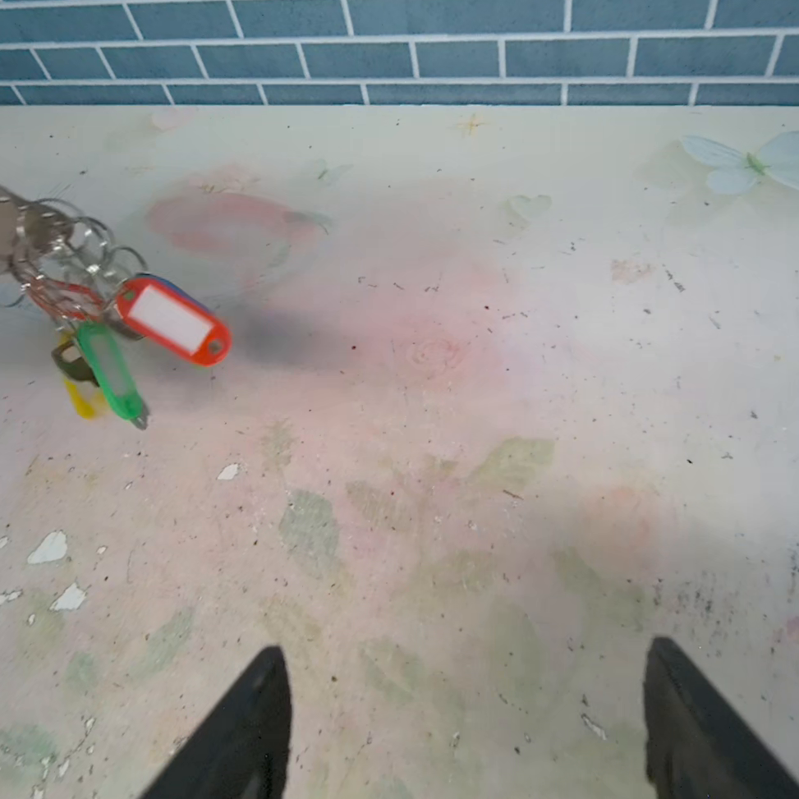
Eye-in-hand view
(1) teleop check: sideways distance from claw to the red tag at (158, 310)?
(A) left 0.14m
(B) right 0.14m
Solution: (A) left 0.14m
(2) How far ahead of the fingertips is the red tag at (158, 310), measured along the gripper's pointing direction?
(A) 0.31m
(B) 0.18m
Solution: (B) 0.18m
